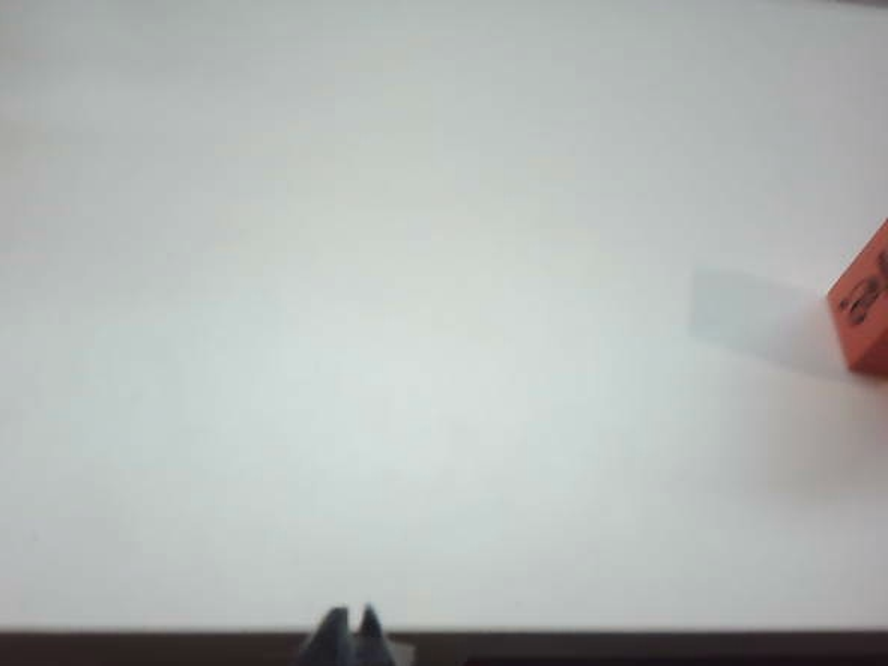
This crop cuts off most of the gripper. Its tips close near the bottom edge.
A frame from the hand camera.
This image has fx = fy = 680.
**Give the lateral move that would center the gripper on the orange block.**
20.1 centimetres right

